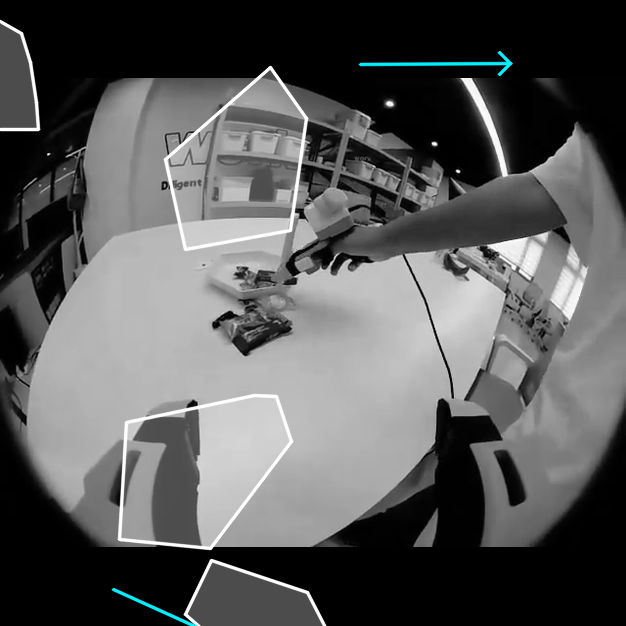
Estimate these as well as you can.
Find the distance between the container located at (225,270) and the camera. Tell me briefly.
Depth: 46.7 centimeters.

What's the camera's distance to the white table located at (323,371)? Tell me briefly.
About 29.6 centimeters from the camera.

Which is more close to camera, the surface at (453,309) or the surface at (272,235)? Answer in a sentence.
Pretty sure it's the surface at (453,309).

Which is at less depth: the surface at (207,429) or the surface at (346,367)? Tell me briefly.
the surface at (207,429)

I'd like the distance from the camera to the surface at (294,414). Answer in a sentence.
That's 23.1 centimeters.

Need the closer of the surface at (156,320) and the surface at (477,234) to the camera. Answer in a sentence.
That's the surface at (477,234).

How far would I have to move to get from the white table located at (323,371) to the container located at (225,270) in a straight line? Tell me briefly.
roughly 34.7 centimeters

